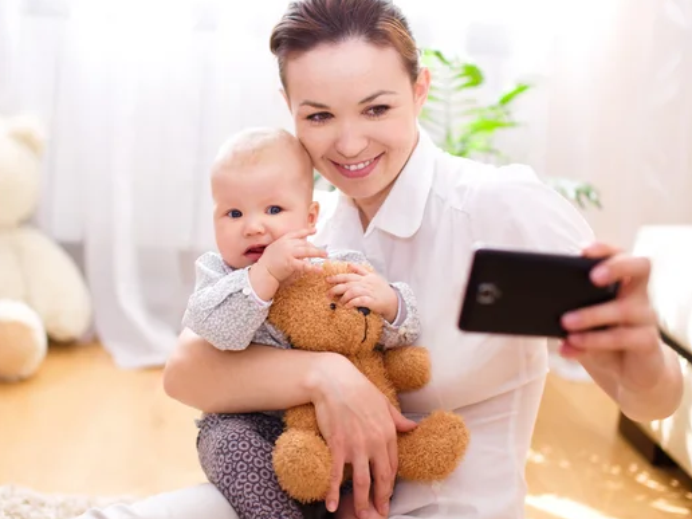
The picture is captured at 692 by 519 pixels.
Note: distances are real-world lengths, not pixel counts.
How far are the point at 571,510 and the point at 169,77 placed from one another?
1.73m

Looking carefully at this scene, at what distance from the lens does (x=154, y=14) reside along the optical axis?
2704 millimetres

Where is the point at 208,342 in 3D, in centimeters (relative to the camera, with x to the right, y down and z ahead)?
(-19, 12, 124)

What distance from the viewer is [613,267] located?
0.84 m

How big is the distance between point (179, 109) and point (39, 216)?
57 centimetres

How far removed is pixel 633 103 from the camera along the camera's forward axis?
275 cm

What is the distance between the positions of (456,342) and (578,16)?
5.93 feet

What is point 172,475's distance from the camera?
6.58 ft

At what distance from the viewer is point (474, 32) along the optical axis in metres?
2.80

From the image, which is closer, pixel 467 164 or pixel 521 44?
pixel 467 164

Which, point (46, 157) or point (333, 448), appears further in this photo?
point (46, 157)

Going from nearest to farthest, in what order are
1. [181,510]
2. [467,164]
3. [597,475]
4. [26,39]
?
[181,510] < [467,164] < [597,475] < [26,39]

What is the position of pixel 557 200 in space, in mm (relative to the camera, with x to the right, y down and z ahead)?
(279, -78, 1184)

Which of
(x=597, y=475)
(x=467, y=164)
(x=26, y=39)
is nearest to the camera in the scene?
(x=467, y=164)

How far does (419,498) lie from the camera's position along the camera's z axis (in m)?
1.17

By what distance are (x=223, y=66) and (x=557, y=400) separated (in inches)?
55.5

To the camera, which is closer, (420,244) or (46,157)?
(420,244)

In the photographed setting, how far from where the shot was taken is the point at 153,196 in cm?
284

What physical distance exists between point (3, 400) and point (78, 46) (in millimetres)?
1087

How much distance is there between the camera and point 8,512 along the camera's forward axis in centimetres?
174

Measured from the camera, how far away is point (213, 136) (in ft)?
9.21

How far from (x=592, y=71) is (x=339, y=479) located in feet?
6.53

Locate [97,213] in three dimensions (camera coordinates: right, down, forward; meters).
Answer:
(-0.78, -0.14, 2.80)
